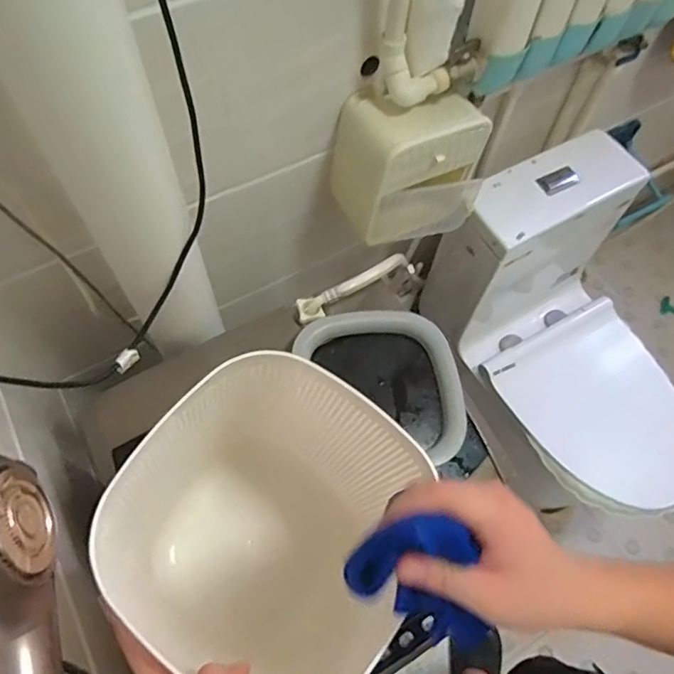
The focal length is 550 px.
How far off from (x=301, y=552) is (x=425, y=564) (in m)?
0.348

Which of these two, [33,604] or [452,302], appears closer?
[33,604]

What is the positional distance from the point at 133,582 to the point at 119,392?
269 mm

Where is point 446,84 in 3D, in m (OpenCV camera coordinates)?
(0.155, -0.360, 0.782)

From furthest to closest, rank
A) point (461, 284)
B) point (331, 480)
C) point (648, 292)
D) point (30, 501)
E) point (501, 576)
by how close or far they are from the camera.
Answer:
point (648, 292)
point (461, 284)
point (331, 480)
point (30, 501)
point (501, 576)

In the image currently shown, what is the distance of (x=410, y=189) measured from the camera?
852 millimetres

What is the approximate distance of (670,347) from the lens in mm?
1757

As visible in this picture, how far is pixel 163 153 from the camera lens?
55.9 centimetres

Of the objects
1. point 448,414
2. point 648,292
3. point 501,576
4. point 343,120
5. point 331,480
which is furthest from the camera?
point 648,292

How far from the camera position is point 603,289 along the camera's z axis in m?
1.886

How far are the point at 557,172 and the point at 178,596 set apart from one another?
0.954m

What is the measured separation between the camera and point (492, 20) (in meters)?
0.745

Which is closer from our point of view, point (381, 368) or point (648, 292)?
point (381, 368)

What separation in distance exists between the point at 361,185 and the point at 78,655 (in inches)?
28.77

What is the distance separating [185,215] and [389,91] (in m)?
0.368

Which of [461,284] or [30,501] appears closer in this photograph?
[30,501]

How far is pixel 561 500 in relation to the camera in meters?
1.434

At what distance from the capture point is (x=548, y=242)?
1.320m

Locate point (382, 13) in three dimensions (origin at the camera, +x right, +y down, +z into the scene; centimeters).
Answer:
(5.9, -42.0, 71.2)

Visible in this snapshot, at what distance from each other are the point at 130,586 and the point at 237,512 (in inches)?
5.27

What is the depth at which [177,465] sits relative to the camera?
62.0cm

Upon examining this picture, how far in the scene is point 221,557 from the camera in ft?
1.983

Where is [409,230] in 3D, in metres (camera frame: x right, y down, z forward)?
(0.125, -0.182, 0.942)
